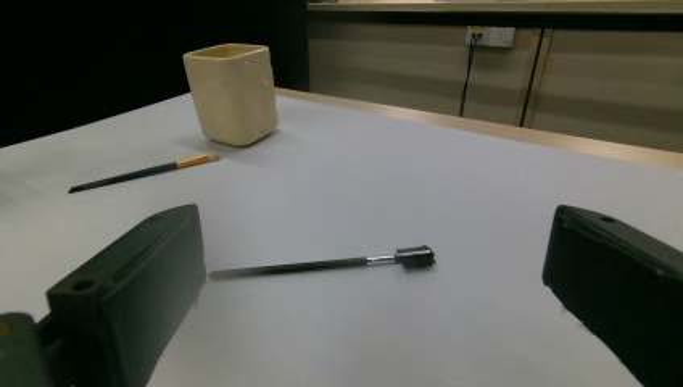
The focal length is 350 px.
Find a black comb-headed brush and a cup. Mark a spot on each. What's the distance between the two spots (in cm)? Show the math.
Black comb-headed brush: at (416, 257), depth ≈ 25.1 cm
Cup: at (229, 70), depth ≈ 38.8 cm
Gap in the image plane ≈ 25.5 cm
Depth gap = 38.8 − 25.1 = 13.7 cm
Distance = √(gap in the image plane² + depth gap²) = √(25.5² + 13.7²) = 28.9 cm
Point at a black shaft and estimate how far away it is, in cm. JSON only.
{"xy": [169, 166], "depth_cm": 39.8}
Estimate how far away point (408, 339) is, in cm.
20.1
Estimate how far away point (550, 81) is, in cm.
129.2
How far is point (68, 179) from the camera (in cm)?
39.2
